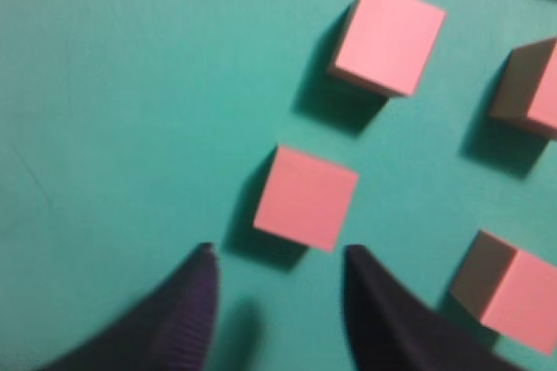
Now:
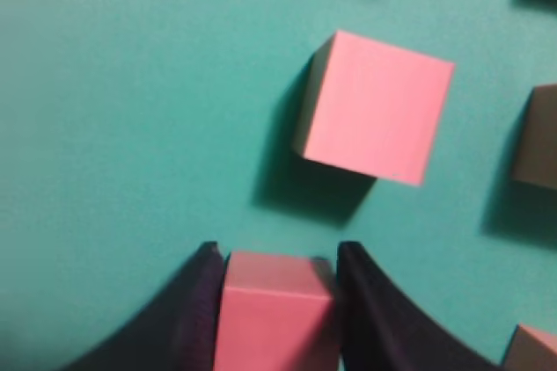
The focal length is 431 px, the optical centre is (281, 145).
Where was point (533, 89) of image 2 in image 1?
[512, 50]
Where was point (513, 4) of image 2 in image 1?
out of view
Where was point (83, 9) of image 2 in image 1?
out of view
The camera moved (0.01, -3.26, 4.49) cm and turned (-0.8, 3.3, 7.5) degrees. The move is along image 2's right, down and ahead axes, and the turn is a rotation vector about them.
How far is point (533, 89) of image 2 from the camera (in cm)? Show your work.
In image 1: (512, 50)
Lens distortion: small
Without the rotation = (512, 50) rotated by (0.8, -3.3, -7.5) degrees = (468, 19)
Parallax in y = 19 - 89 = -70 px
Pixels from centre = 19 - 145 = -126 px
Depth = (focal length × move down - pixels from centre × move ahead) / parallax = (431 × (-3.26) - (-126) × 4.49) / (-70) = (-1405.06 - (-565.74)) / (-70) = -839.32 / (-70) = 12.0 cm
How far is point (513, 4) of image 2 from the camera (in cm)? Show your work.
In image 1: out of view, so can't triangulate
Depth by eye ≈ 12.1 cm
